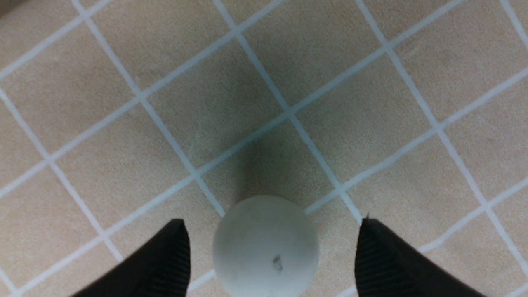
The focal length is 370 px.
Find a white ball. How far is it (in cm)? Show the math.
Position in the image: (265, 242)
Edges: (213, 246), (318, 246)
Size in the image = 318 − 213 = 105 px
Physical size ≈ 3.7 cm
Depth = focal length × physical size / size in the image = 370 × 3.7 / 105 = 13.0 cm
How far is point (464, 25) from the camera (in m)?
0.15
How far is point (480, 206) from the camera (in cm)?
15.3
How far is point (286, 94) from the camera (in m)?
0.15
